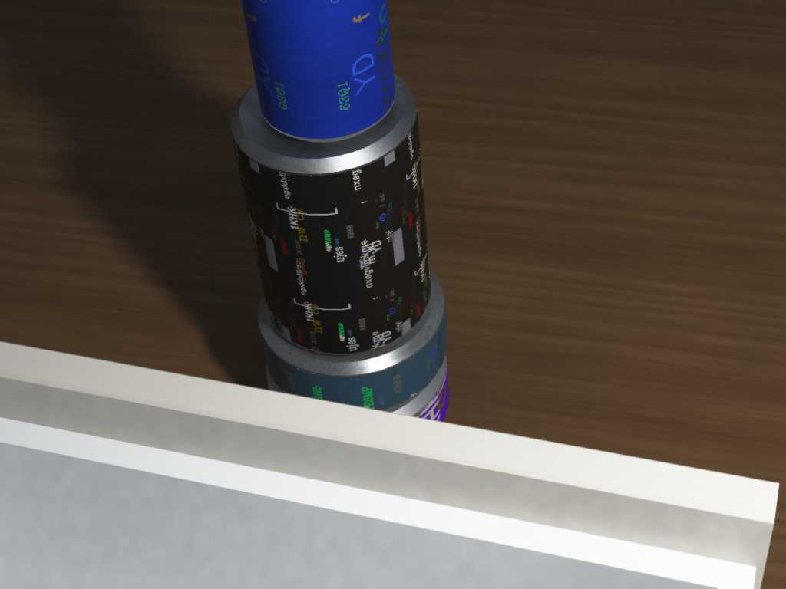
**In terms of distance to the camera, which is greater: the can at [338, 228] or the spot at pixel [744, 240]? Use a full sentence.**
Depth comparison of the can at [338, 228] and the spot at pixel [744, 240]: the farther is the spot at pixel [744, 240].

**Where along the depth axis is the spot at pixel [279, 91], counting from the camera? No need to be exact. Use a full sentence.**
Looking through the camera, the spot at pixel [279, 91] is about 507 millimeters away.

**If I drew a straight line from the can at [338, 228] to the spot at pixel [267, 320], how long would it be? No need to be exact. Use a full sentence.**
distance from the can at [338, 228] to the spot at pixel [267, 320] is roughly 92 millimeters

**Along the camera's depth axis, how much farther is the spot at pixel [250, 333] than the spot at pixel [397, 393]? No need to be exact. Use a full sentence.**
The difference in camera distance, the spot at pixel [250, 333] minus the spot at pixel [397, 393], is 98 millimeters.

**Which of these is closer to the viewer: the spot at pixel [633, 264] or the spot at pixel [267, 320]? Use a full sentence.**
The spot at pixel [633, 264] and the spot at pixel [267, 320] differ in depth, and the closer of them is the spot at pixel [267, 320].

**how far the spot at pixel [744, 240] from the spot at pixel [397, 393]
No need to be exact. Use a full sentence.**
The real-world distance between the spot at pixel [744, 240] and the spot at pixel [397, 393] is approximately 231 millimeters.

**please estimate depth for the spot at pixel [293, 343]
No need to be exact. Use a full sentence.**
In camera coordinates, the spot at pixel [293, 343] has a depth of 602 millimeters.

